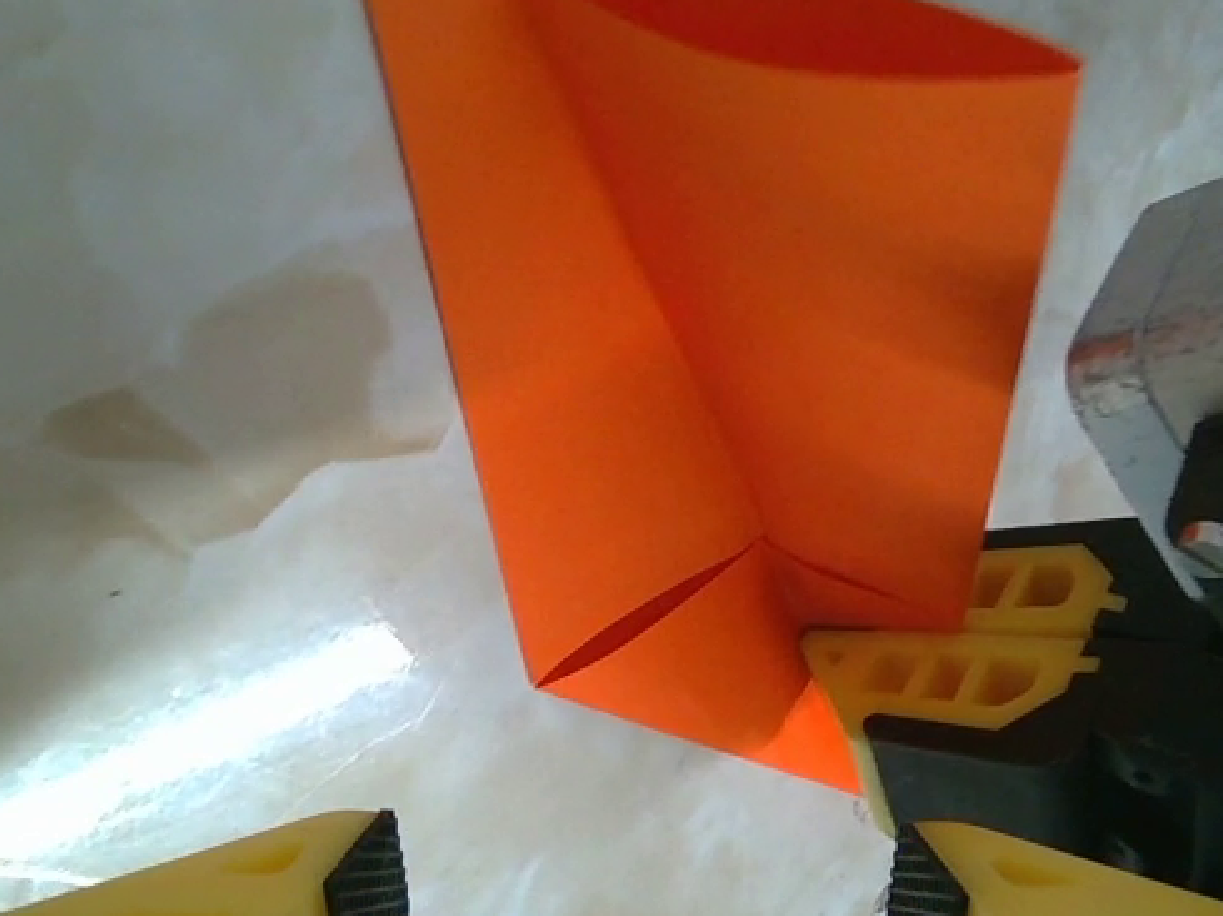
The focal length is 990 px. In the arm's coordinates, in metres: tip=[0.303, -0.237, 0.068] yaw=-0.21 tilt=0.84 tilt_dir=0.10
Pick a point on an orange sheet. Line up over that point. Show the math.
Orange sheet: pixel (734, 196)
Where the gripper would land: (350, 700)
Gap right in the picture ~ 0.040 m
Gap up in the picture ~ 0.065 m
Picture right, in the arm's axes = (cos(yaw), sin(yaw)) = (cos(-0.21), sin(-0.21)) = (0.978, -0.208)
Picture up, in the arm's axes = (-sin(yaw), cos(yaw)) = (0.208, 0.978)
Move = gap right * picture right + gap up * picture up = 0.040 * (0.978, -0.208) + 0.065 * (0.208, 0.978) = (0.053, 0.055) m
New position = tip + move = (0.303, -0.237) + (0.053, 0.055) = (0.356, -0.182) m
Length of the move = sqrt(0.053**2 + 0.055**2) = 0.076 m
Lined up to begin with (within 0.02 m)? 0.076 >= 0.02, so no
